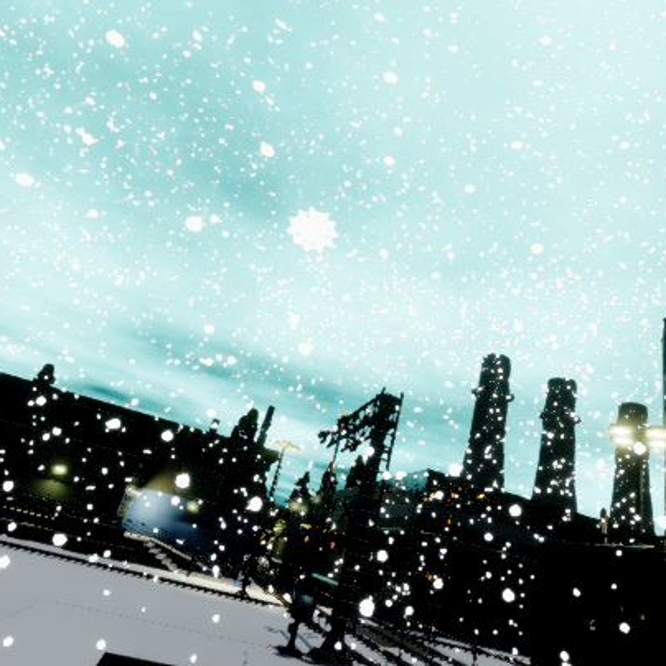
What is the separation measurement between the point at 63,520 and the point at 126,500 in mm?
7737

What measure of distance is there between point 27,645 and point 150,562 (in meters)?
26.3

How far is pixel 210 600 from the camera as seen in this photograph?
93.3ft

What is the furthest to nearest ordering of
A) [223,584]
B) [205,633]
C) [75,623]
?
[223,584] > [205,633] > [75,623]

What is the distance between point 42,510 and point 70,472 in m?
2.72

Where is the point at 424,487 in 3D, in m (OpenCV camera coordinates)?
(7.27, 11.90, 40.80)

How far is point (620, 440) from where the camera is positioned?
20.6 metres

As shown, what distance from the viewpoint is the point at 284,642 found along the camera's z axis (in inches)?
835

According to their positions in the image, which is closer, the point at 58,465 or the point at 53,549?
the point at 53,549

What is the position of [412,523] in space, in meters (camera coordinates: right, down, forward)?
(6.44, 14.82, 41.32)

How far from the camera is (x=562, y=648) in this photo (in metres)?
14.6

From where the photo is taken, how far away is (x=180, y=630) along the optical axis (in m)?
17.0

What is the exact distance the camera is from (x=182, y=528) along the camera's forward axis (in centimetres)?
4608

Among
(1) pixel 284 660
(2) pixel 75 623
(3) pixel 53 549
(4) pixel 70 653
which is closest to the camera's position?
(4) pixel 70 653

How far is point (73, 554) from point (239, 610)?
36.9 ft

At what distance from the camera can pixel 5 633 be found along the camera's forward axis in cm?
1206

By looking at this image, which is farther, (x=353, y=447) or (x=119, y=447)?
(x=119, y=447)

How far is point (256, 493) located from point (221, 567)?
20.9ft

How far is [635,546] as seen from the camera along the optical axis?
1324 centimetres

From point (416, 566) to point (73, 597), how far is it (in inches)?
993

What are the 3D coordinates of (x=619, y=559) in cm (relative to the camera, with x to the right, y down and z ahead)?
(761, 598, 1359)

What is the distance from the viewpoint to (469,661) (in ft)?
95.5
